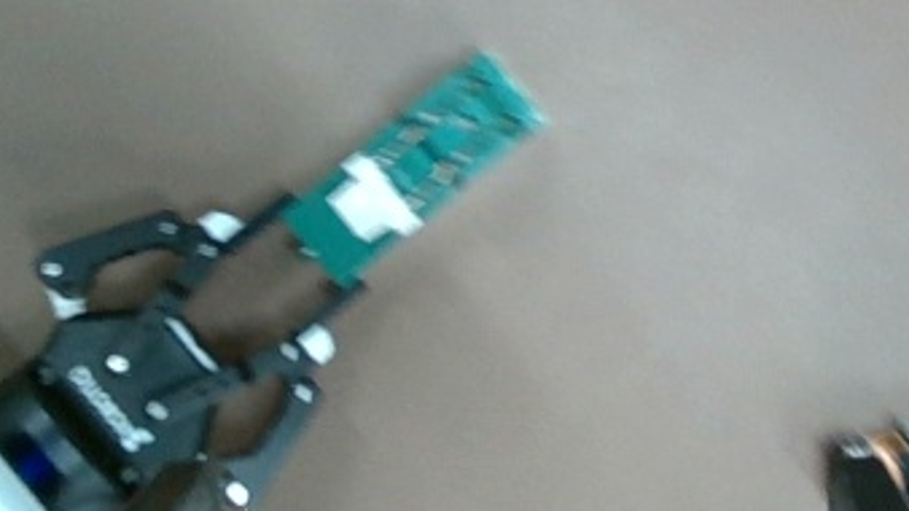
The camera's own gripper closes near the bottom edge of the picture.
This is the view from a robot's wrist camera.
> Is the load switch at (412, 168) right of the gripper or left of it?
Left
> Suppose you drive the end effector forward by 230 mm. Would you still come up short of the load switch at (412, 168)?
Yes
